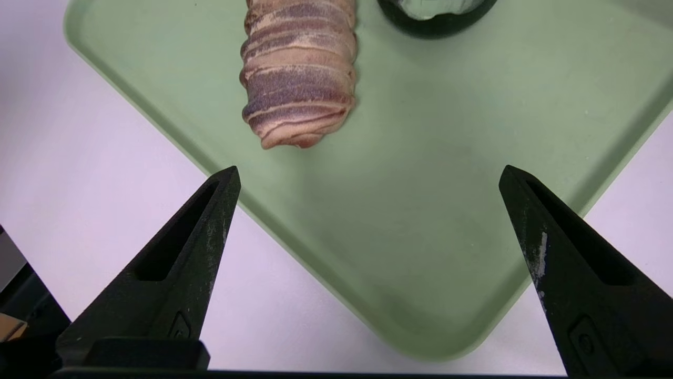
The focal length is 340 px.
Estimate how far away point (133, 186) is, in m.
0.245
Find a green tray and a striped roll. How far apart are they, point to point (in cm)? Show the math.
Green tray: pixel (447, 210), depth: about 19.2 cm
Striped roll: pixel (299, 73), depth: about 18.1 cm
Difference in the image plane: about 11.0 cm
Depth difference = 19.2 - 18.1 = 1.1 cm
Distance = sqrt(difference in the image plane^2 + depth difference^2) = sqrt(11.0^2 + 1.1^2) = 11.1 cm
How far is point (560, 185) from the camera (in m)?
0.182
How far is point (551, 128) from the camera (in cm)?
18.8
